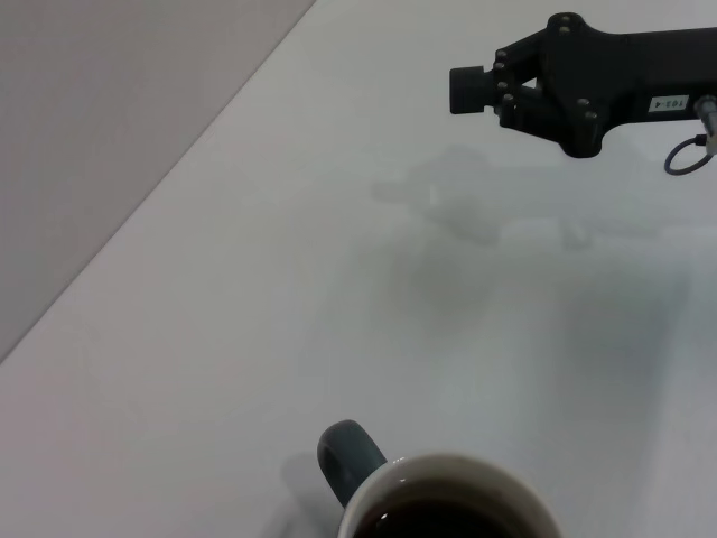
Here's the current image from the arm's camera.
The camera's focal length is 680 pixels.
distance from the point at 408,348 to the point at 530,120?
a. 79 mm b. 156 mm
b
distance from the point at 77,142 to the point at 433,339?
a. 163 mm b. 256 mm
b
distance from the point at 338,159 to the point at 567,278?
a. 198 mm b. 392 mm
a
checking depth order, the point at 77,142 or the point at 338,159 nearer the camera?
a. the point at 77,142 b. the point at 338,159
a
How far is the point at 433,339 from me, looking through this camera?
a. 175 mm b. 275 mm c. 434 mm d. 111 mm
c
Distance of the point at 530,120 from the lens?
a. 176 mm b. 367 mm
b
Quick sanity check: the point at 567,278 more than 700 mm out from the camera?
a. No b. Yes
a
